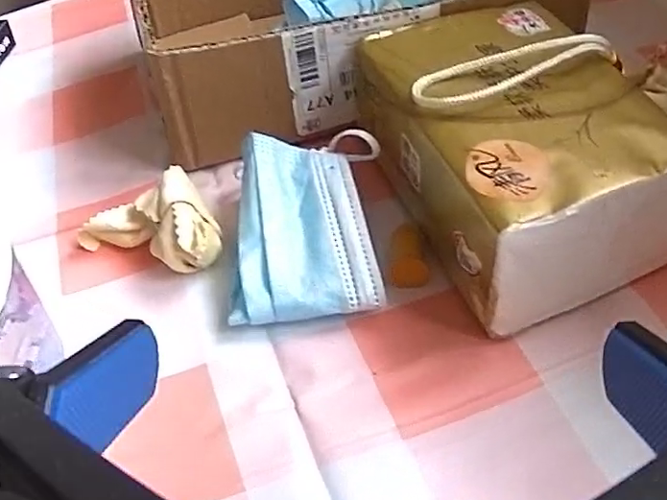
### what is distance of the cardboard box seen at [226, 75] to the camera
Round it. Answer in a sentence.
Relative to the camera, the cardboard box seen at [226, 75] sits at a depth of 12 in.

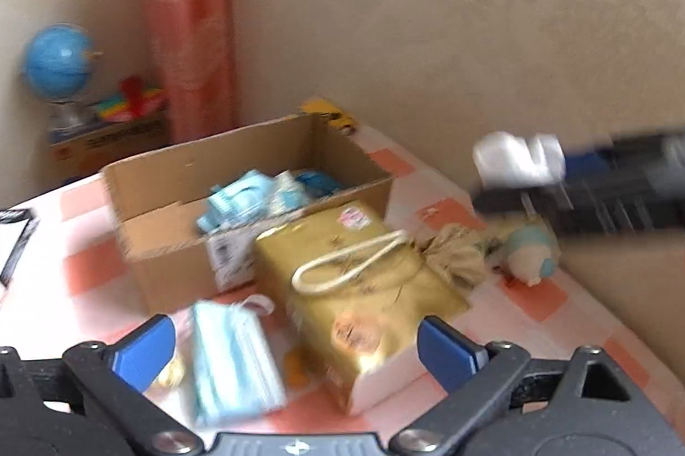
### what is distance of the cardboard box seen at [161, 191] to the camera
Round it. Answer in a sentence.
Relative to the camera, the cardboard box seen at [161, 191] sits at a depth of 15 in.

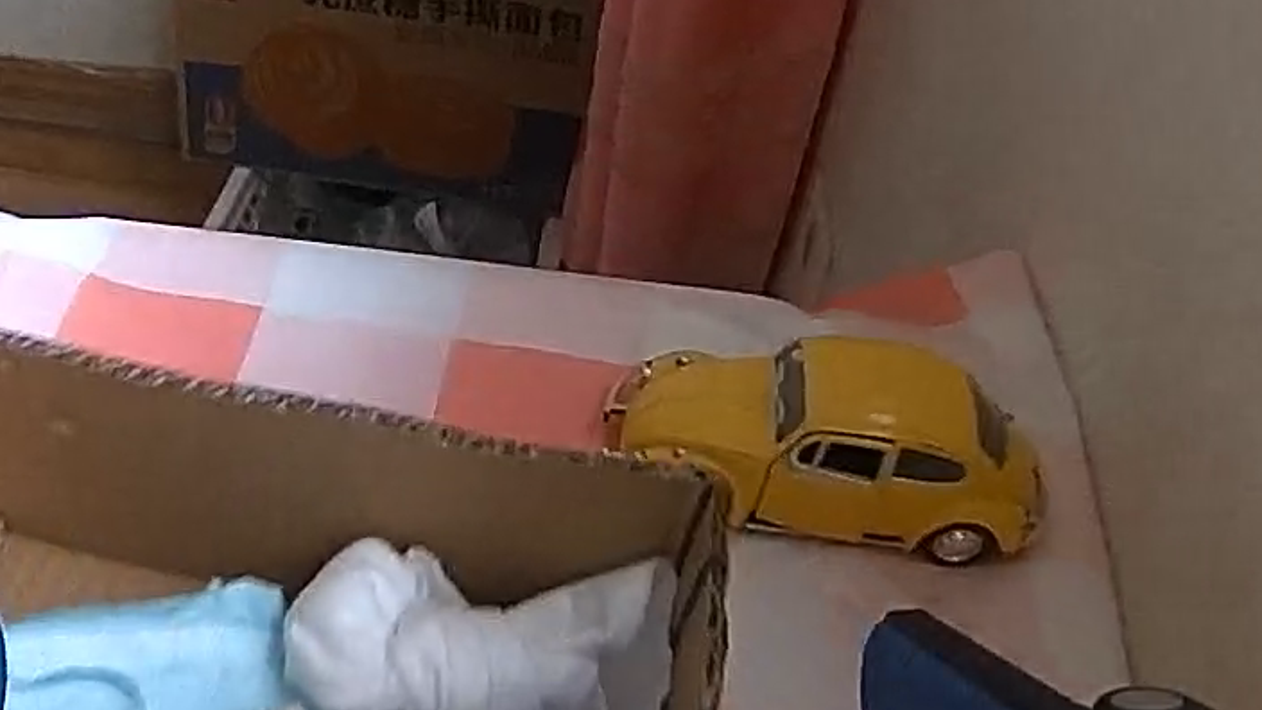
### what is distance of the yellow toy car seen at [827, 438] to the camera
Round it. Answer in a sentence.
Relative to the camera, the yellow toy car seen at [827, 438] sits at a depth of 13 in.

